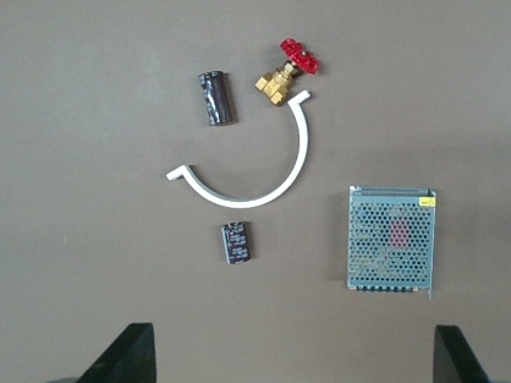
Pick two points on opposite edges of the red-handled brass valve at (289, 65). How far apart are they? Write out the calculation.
Real size ≈ 7.1 cm
Edges: (263, 93), (306, 49)
Apparent size = √((306 - 263)² + (93 - 49)²) = 62 px
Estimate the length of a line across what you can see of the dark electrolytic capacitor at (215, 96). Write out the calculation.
Real size ≈ 6.3 cm
Edges: (210, 71), (222, 124)
Apparent size = √((222 - 210)² + (124 - 71)²) = 54 px
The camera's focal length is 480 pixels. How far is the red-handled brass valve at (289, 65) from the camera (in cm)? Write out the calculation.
Depth = focal length × real size / apparent size = 480 × 7.1 / 62 = 55.0 cm
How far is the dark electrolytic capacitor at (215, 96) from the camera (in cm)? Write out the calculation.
Depth = focal length × real size / apparent size = 480 × 6.3 / 54 = 56.0 cm
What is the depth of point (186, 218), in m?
0.600
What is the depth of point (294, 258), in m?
0.602
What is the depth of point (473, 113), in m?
0.575
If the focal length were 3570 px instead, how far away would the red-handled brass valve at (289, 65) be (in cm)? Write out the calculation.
Depth = focal length × real size / apparent size = 3570 × 7.1 / 62 = 408.8 cm
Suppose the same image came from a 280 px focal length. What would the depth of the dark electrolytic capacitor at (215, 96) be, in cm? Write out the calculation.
Depth = focal length × real size / apparent size = 280 × 6.3 / 54 = 32.7 cm
